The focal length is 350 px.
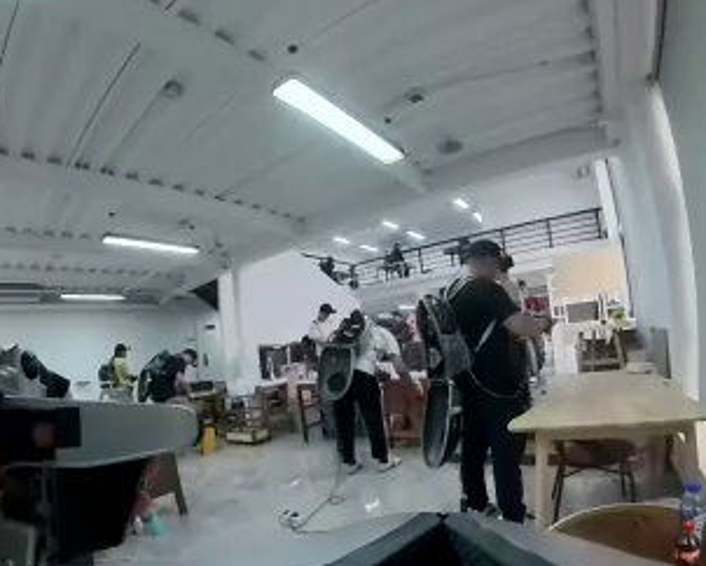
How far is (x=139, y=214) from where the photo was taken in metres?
4.027

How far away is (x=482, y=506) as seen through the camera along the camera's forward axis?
1596mm

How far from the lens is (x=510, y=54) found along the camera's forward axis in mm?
1984

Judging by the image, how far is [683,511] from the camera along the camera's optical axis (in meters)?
0.491

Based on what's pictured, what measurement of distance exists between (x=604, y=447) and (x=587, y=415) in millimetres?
526

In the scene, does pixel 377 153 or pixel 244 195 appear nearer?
pixel 377 153

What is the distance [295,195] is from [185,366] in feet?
8.982

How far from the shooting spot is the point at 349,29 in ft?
6.135

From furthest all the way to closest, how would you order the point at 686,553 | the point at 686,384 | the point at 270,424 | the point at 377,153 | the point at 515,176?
1. the point at 270,424
2. the point at 515,176
3. the point at 377,153
4. the point at 686,384
5. the point at 686,553

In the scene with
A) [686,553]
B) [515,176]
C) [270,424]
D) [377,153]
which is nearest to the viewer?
[686,553]

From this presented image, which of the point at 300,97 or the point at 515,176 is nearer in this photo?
the point at 300,97

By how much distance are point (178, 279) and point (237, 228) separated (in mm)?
1583

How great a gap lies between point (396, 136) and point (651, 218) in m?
2.108

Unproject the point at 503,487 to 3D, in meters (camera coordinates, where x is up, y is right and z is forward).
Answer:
(-0.970, 0.687, 1.384)

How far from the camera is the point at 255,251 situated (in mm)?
5101

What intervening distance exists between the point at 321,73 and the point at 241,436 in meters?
4.273

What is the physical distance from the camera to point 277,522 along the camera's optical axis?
2.085 metres

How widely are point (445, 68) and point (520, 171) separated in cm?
134.7

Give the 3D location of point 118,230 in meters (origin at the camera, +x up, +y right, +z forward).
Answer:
(0.730, -3.006, 4.378)

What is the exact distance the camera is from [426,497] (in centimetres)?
211.2

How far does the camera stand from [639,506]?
2.528ft

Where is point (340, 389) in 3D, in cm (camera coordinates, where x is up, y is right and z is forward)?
(-84.2, -12.1, 277.2)

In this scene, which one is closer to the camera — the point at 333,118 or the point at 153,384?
the point at 333,118
